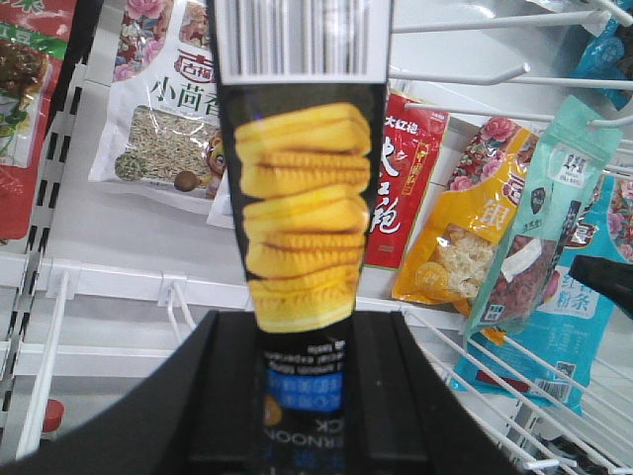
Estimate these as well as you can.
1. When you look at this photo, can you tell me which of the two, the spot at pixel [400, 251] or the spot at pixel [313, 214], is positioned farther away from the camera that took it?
The spot at pixel [400, 251]
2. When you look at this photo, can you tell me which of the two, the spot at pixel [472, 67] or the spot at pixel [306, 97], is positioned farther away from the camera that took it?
The spot at pixel [472, 67]
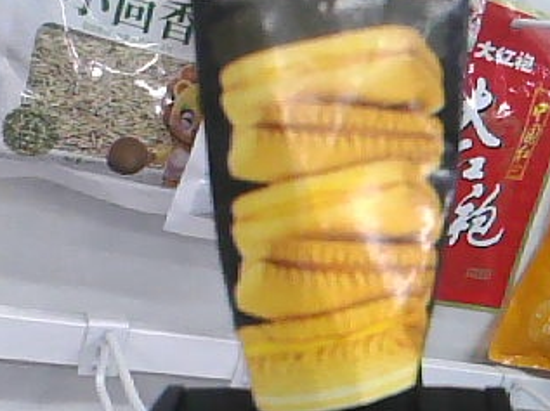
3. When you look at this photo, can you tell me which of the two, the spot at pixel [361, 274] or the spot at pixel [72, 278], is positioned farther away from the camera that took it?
The spot at pixel [72, 278]
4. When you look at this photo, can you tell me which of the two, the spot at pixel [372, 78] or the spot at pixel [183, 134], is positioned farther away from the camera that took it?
The spot at pixel [183, 134]
